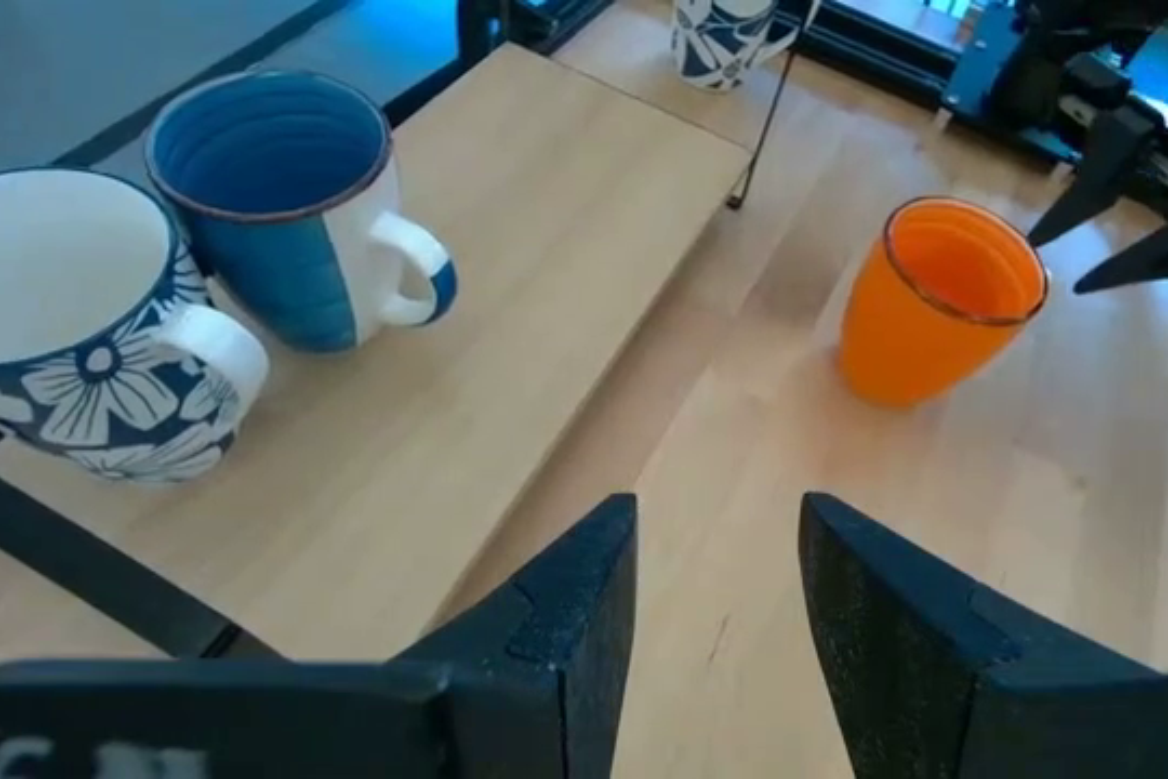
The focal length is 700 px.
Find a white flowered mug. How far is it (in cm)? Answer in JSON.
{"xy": [109, 368], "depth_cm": 21.8}
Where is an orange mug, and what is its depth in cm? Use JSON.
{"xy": [974, 273], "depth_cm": 38.5}
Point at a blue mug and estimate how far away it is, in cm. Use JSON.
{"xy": [267, 143], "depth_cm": 29.8}
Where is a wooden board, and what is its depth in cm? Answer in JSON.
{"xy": [565, 182], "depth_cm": 42.7}
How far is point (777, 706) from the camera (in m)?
0.326
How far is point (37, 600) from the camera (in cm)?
30.5
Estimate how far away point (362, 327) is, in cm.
32.0
